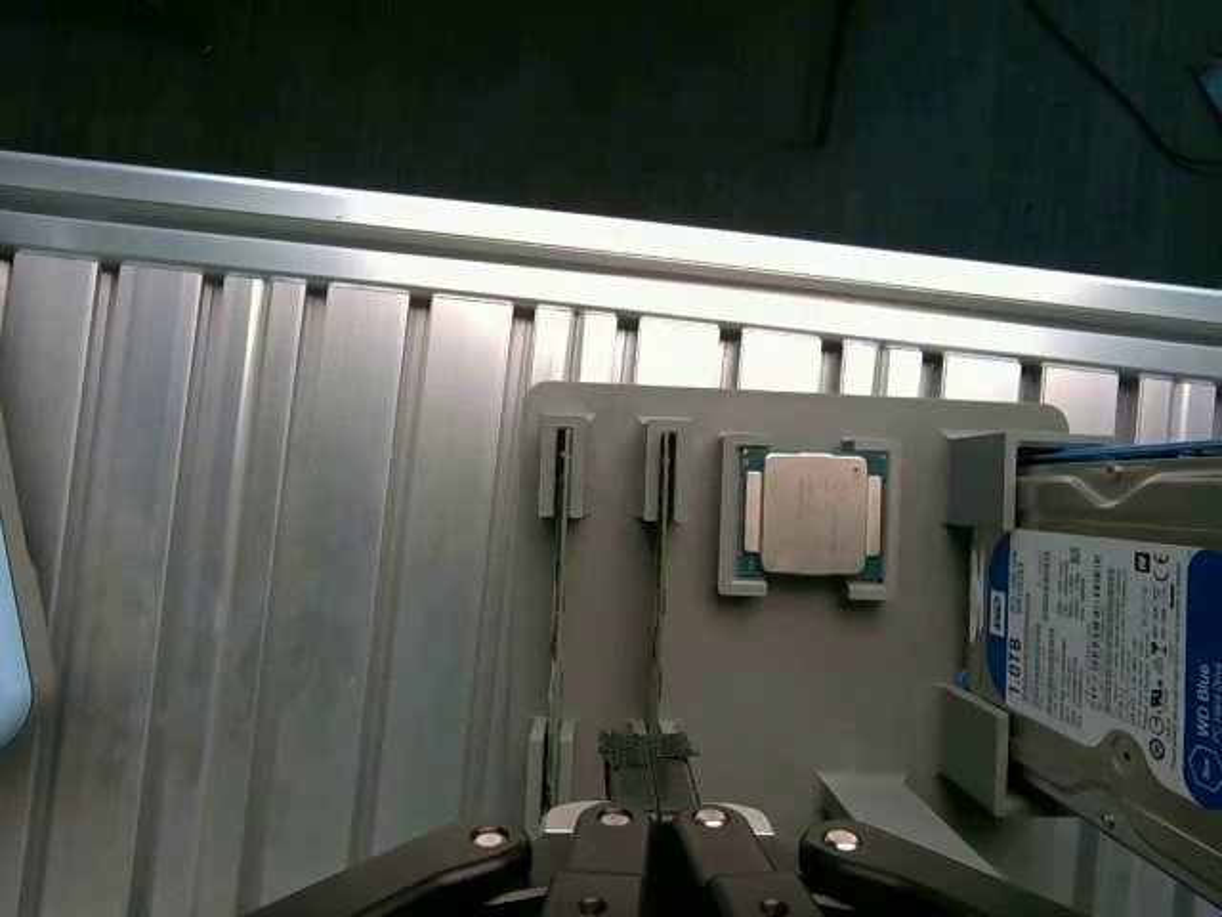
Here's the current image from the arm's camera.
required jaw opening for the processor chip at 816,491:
3.8cm
